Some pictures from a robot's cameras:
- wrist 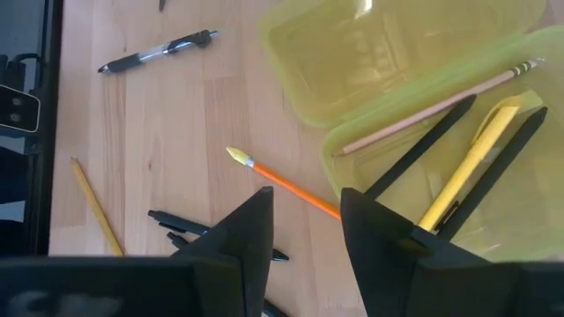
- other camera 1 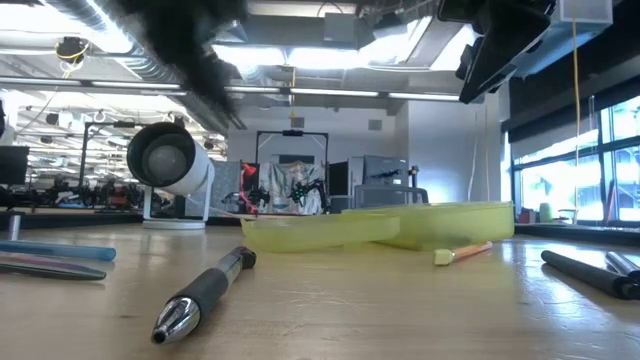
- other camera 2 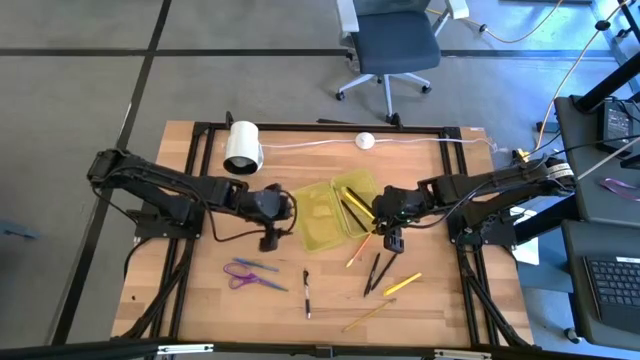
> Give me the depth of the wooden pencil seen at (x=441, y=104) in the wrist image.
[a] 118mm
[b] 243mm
b
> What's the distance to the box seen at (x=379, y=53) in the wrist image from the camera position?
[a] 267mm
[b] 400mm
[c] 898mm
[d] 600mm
a
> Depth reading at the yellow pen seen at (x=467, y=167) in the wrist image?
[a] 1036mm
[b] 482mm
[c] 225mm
c
